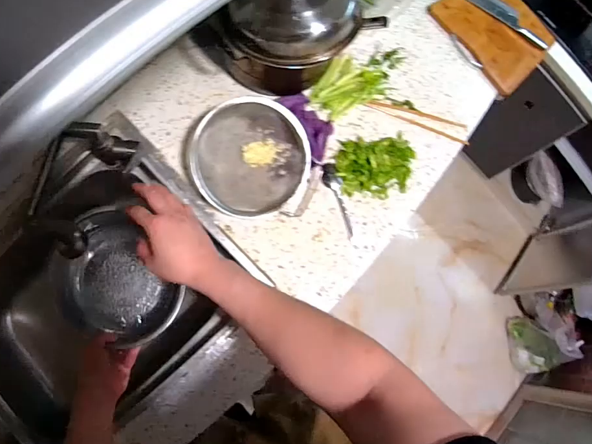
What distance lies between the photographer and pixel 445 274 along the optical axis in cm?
159.5

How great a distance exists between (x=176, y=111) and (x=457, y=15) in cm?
76.6

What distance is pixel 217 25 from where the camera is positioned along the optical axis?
624 mm

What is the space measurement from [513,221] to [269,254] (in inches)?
55.25

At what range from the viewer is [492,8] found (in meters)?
0.914

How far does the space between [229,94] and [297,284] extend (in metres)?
0.381

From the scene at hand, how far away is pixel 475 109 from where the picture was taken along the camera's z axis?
32.94 inches

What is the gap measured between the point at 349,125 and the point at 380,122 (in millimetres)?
70

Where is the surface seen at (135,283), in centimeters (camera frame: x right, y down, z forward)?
(-26.6, 10.7, 62.9)

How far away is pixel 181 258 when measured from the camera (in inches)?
17.70

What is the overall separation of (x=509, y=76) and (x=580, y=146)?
2.143ft

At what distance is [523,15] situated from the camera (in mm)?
929

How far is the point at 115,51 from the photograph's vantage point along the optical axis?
129 millimetres

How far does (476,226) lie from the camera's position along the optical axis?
163.5 centimetres

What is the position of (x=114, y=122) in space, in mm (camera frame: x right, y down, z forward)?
(-348, -191, 698)

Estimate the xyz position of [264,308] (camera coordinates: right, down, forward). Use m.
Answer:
(-0.031, 0.090, 0.407)

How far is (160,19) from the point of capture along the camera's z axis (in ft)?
0.445
